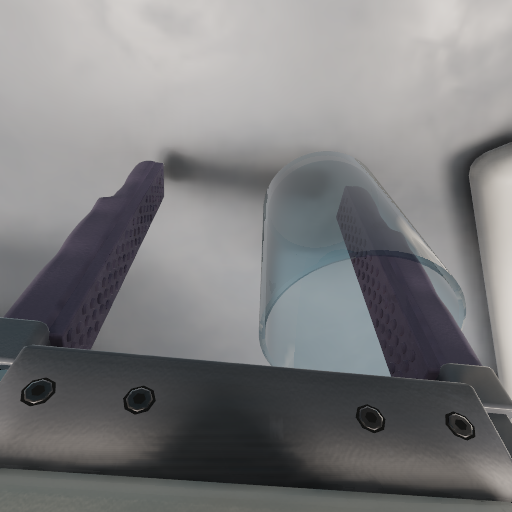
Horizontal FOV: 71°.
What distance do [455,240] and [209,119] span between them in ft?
0.491

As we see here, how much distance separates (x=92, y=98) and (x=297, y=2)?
9.5 cm

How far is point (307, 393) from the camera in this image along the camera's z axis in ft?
0.199

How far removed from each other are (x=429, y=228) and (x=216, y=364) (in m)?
0.174

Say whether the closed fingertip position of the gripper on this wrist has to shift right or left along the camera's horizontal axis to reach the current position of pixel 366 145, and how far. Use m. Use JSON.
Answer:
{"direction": "right", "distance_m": 0.054}

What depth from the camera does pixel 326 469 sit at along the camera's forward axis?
0.051 m

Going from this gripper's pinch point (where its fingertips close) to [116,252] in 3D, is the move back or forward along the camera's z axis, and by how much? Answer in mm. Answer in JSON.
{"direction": "back", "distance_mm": 59}

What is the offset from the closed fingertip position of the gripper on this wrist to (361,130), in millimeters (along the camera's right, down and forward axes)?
(50, -29, 3)

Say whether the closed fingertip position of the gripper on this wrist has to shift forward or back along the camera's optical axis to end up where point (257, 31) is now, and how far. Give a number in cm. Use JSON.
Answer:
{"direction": "back", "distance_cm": 2.0}

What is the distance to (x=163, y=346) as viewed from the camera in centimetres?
25.6

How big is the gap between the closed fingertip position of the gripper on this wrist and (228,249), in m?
0.052

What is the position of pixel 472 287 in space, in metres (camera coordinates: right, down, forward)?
(0.134, 0.020, 0.224)

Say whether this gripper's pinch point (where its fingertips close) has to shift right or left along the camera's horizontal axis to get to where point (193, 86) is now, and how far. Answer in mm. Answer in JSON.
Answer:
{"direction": "left", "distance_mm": 26}

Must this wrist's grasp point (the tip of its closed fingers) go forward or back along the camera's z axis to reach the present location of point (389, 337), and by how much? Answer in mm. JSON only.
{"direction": "back", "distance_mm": 63}

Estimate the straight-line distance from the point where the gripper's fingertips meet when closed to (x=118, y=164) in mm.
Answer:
70

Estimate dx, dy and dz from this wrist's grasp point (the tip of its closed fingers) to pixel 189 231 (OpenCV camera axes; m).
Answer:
(-0.036, 0.016, 0.035)

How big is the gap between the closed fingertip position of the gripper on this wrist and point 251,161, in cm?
2.1

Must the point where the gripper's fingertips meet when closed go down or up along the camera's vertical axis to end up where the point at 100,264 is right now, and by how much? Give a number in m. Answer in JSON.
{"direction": "down", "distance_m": 0.032}

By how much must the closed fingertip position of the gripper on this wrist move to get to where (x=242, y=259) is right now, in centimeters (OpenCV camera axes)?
(-0.7, 3.2, 4.6)

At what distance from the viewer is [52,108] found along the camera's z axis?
0.163 metres
